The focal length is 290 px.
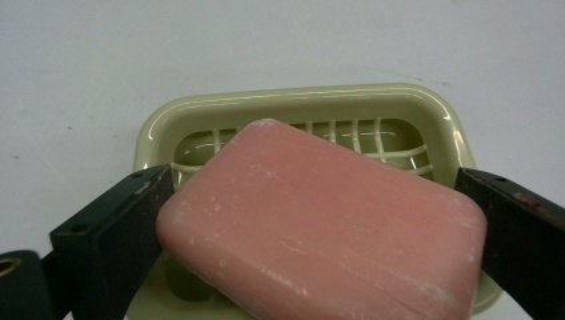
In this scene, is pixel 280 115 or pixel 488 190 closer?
pixel 488 190

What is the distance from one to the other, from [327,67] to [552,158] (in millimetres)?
118

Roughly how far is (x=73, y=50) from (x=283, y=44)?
11.9cm

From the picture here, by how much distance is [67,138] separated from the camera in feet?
0.47

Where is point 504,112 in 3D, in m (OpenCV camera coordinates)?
(0.114, -0.025, 0.148)

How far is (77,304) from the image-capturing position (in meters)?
0.06

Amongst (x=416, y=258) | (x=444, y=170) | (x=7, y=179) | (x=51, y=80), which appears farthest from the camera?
(x=51, y=80)

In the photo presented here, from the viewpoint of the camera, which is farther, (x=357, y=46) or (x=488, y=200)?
(x=357, y=46)

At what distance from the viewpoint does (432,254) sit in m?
0.06

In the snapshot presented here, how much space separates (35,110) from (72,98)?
0.02m

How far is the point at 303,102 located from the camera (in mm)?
114

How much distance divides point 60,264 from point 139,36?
150 millimetres

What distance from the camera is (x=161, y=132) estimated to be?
108mm

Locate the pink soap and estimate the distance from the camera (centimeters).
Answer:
(320, 226), 6.7 centimeters

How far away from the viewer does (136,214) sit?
0.224 feet

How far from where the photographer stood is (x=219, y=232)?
6.7 centimetres

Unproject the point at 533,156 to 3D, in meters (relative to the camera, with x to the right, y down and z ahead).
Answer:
(0.121, -0.002, 0.138)

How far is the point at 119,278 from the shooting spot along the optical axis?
62 mm

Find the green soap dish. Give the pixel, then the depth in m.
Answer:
(300,106), 0.114 m
